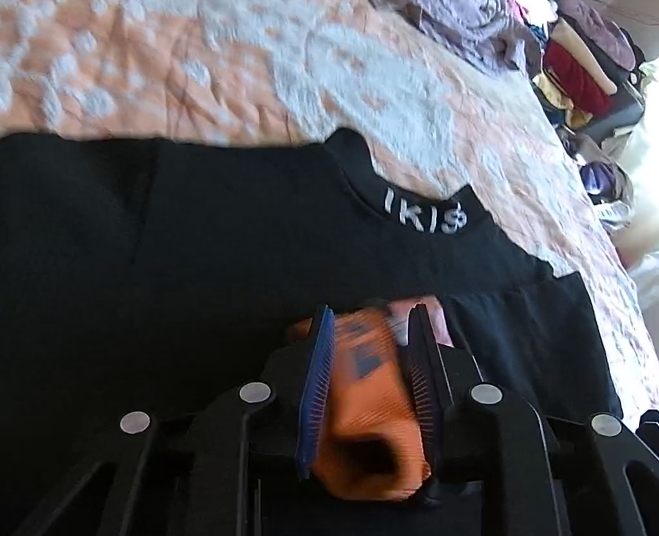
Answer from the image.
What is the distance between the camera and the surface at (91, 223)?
Somewhere near 13.2 cm.
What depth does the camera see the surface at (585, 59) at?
It's 132.0 cm away.
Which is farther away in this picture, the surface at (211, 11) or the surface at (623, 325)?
The surface at (623, 325) is the more distant one.
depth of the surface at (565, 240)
Approximately 45.6 cm.
